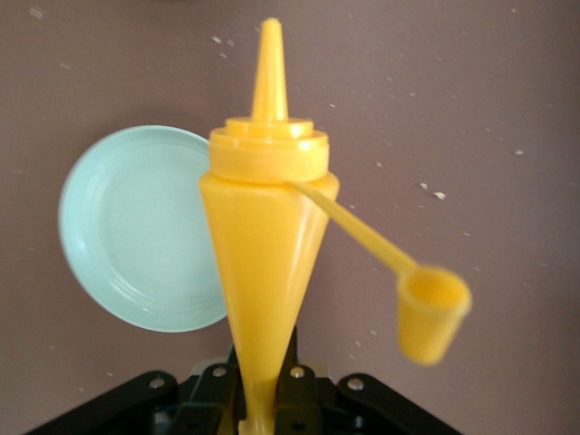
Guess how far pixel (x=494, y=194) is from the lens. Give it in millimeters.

It's roughly 324 millimeters from the lens.

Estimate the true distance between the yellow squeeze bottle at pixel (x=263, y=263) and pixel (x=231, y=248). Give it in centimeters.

The distance is about 0.9 centimeters.

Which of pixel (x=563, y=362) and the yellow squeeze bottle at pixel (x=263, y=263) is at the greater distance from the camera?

Pixel (x=563, y=362), it's more distant.

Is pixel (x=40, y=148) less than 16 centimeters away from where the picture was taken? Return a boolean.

False

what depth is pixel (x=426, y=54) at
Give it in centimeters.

30.6 centimeters.

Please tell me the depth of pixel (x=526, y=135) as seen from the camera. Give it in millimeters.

313 millimeters from the camera.

